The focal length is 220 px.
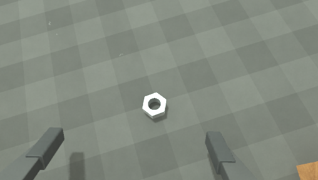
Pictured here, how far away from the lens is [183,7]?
0.215 metres

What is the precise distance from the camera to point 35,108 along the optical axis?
6.95 inches

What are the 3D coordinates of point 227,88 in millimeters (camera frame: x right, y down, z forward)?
(53, 0, 177)

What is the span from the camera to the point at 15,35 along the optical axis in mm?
210

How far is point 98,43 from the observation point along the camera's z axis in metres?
0.201

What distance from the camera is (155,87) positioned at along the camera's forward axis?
7.09 inches

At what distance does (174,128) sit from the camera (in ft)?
0.541

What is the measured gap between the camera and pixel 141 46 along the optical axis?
0.650 feet

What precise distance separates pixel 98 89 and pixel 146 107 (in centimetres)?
4.6

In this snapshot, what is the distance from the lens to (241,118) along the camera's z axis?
166mm

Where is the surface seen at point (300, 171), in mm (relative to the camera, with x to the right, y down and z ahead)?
(92, 54, 147)

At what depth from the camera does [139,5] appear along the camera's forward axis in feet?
0.717

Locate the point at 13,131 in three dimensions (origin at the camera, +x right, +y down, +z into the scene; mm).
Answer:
(-116, 33, 169)
